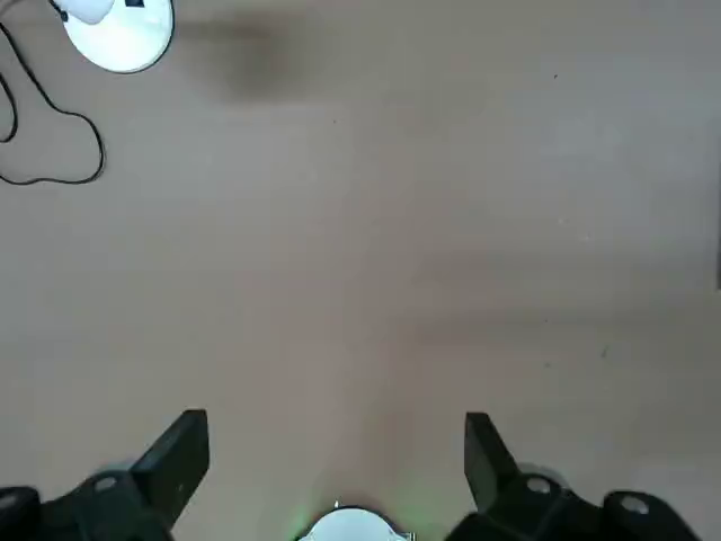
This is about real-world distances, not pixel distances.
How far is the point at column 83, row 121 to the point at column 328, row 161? 33.8 centimetres.
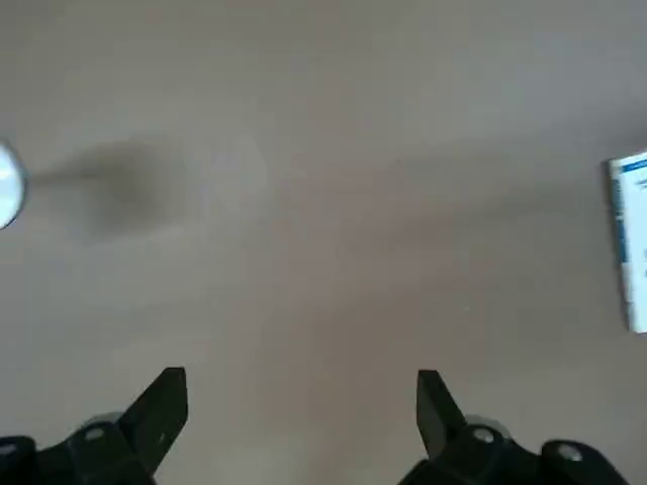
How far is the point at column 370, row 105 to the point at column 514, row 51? 18.4 centimetres.
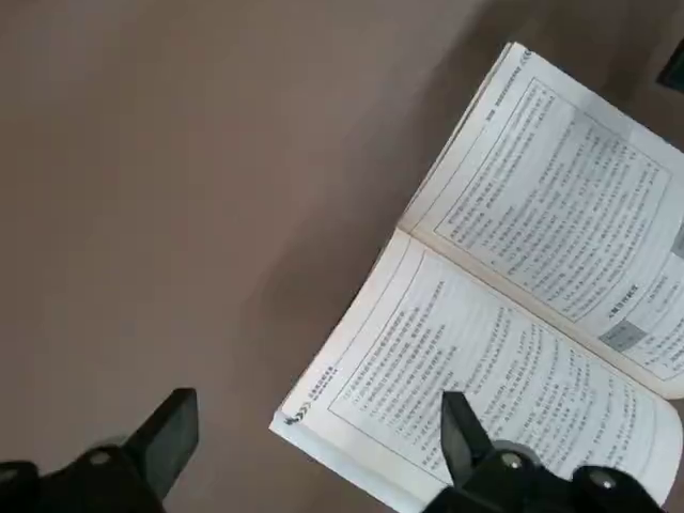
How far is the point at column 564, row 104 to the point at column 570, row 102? 0.4 centimetres.
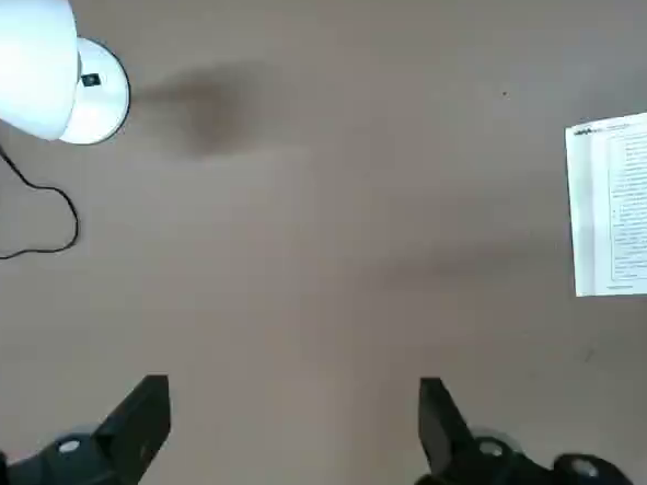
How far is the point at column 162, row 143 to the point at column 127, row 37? 14.7 centimetres.
